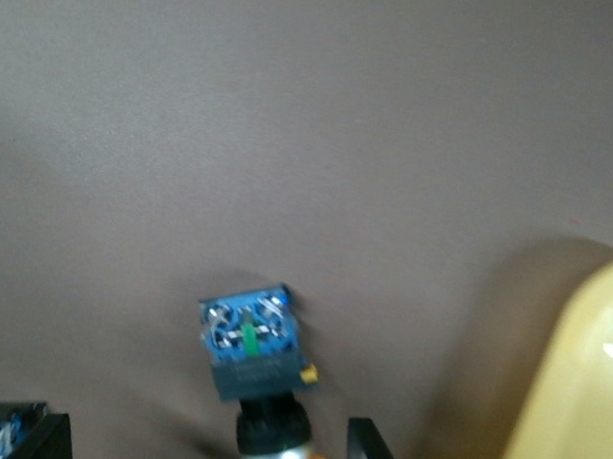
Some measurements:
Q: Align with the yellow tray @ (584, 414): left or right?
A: right
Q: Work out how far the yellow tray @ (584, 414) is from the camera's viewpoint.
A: 191 mm
